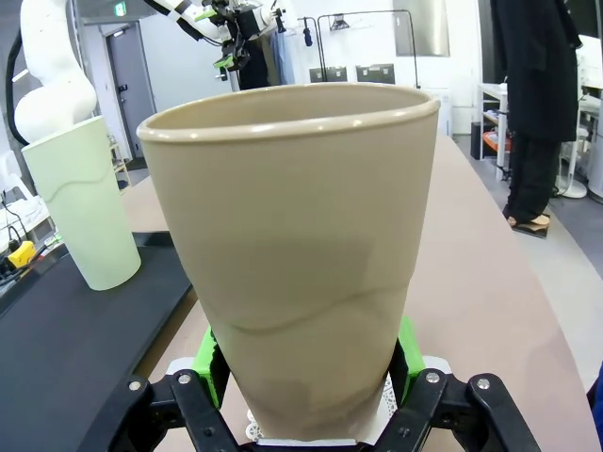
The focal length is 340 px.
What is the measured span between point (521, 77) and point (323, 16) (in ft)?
8.06

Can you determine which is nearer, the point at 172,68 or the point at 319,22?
the point at 319,22

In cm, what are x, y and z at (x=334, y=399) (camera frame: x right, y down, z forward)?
(0.9, 5.4, 10.3)

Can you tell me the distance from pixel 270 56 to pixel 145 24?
172.0cm

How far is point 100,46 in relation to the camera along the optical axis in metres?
3.55

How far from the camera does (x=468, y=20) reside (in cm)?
291.3

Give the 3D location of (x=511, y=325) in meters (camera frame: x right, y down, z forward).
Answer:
(0.140, 0.062, 0.200)

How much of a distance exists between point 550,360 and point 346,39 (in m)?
3.77

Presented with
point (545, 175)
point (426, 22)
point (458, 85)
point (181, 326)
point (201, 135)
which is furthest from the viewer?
point (458, 85)

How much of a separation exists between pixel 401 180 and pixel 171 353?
0.21 meters

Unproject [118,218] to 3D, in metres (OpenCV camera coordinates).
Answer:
(-0.176, -0.015, 0.287)

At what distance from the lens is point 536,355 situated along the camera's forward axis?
0.17m

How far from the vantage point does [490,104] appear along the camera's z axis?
2.69 meters

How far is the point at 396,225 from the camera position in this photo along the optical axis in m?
0.07

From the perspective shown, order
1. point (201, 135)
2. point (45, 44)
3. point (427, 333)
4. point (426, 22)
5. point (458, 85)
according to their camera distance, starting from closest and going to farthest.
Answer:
point (201, 135), point (427, 333), point (45, 44), point (426, 22), point (458, 85)

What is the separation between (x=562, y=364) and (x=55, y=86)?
84.9 centimetres

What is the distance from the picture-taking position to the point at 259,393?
106 mm

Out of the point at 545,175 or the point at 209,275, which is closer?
the point at 209,275

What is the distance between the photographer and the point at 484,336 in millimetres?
197

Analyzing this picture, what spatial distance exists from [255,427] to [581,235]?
2.26 meters

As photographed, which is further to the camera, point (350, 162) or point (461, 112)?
point (461, 112)

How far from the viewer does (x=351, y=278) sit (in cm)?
7.5

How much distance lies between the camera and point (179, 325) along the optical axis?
246 mm
